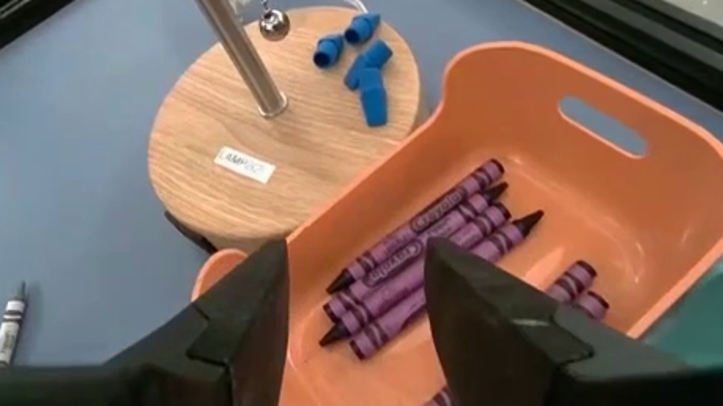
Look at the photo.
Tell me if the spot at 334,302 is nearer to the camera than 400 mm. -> yes
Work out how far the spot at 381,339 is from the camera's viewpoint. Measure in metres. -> About 0.20 m.
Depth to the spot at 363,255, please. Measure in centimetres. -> The depth is 22 cm.
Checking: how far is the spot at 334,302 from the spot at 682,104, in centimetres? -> The distance is about 17 cm.
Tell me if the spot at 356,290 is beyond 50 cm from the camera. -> no
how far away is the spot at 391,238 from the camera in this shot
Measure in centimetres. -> 22 cm from the camera.
